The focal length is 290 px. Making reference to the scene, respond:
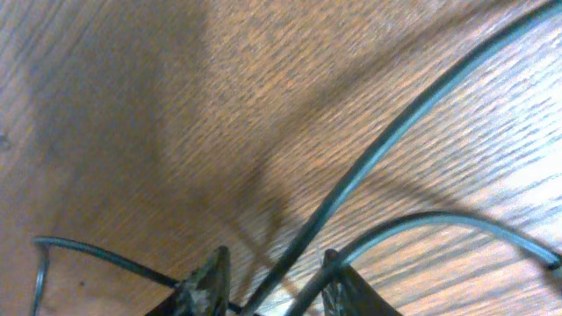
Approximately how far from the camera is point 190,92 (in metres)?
0.11

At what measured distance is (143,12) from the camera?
0.11m

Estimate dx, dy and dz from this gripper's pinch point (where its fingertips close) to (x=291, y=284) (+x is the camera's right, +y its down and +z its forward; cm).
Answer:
(0.6, 1.9, 2.4)

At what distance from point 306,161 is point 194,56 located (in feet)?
0.18

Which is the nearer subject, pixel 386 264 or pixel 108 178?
pixel 386 264

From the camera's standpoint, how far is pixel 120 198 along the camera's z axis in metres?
0.13

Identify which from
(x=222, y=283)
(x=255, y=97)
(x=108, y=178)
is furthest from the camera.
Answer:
(x=108, y=178)

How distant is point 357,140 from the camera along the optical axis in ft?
0.32

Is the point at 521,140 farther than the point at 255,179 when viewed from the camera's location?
No

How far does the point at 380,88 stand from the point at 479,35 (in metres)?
0.03

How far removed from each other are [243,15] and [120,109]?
0.07 meters

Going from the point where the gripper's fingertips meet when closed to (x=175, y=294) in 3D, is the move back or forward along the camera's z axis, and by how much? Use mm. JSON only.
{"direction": "back", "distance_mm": 32}

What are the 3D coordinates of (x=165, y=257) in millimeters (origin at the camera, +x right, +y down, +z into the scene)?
(-54, 48, 135)

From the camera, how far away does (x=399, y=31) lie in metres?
0.09

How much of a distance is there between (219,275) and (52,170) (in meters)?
0.12

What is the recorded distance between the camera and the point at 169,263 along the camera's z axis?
0.445 feet

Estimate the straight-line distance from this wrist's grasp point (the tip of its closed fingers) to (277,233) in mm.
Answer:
20

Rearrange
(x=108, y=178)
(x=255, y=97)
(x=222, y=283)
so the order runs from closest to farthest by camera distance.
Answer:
(x=222, y=283)
(x=255, y=97)
(x=108, y=178)

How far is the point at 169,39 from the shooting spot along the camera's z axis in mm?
106

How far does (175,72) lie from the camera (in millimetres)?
109

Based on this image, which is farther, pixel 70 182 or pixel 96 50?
pixel 70 182

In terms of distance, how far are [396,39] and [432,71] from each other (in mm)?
15

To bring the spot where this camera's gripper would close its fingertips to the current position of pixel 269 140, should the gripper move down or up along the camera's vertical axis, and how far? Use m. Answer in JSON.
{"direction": "up", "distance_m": 0.041}

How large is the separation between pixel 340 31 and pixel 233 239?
0.295ft

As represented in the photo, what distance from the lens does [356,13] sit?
0.09 m

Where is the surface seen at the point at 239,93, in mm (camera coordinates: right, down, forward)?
(-14, -23, 104)

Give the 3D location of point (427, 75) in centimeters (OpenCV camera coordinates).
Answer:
(4.5, -2.5, 8.6)
